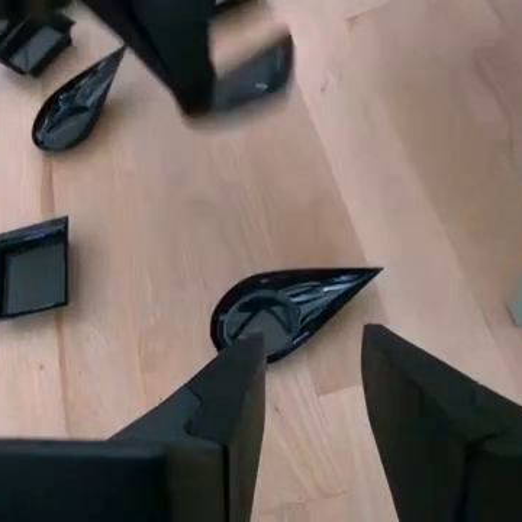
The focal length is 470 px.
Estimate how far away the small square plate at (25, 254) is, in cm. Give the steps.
Physical size ≈ 5.7 cm
Edge pixels: (21, 228), (21, 315)
Size in the image = 315 - 228 = 87 px
Distance = focal length × physical size / size in the image = 470 × 5.7 / 87 = 30.8 cm
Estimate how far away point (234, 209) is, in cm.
29.3
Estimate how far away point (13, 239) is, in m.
0.303
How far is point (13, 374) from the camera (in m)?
0.278
